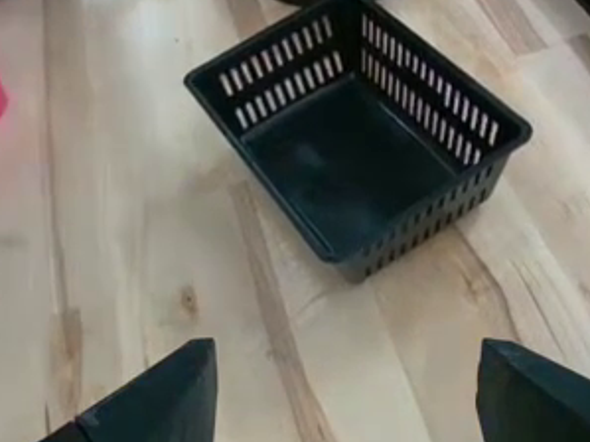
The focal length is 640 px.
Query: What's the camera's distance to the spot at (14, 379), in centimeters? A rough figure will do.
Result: 33 centimeters.
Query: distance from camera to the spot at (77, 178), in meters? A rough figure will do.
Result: 0.41 meters.
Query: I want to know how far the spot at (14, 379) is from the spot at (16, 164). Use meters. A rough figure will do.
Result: 0.16 meters.
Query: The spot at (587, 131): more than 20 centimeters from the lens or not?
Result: Yes.
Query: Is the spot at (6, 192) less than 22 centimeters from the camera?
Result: No.
